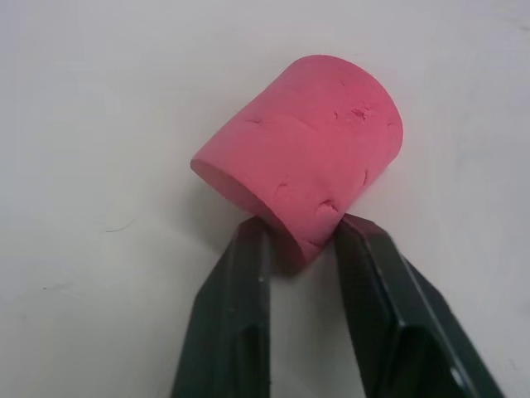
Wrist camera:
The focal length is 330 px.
### I'd like to know the width of the pink block. Use metres. Return JSON.
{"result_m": 0.054}

### Let me know the depth of the pink block. Use metres. Return JSON.
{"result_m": 0.082}

